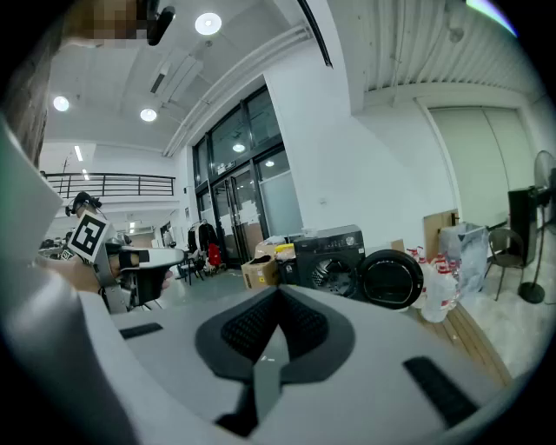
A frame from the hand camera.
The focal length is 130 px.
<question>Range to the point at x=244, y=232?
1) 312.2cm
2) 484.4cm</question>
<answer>1) 312.2cm</answer>
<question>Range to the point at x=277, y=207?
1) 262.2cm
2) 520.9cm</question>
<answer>1) 262.2cm</answer>
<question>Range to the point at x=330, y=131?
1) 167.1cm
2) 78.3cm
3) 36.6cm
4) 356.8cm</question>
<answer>1) 167.1cm</answer>
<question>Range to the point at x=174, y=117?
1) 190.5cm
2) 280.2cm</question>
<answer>2) 280.2cm</answer>
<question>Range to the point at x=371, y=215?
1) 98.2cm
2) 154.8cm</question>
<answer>2) 154.8cm</answer>
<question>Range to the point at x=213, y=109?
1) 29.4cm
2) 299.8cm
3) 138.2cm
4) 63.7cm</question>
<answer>2) 299.8cm</answer>
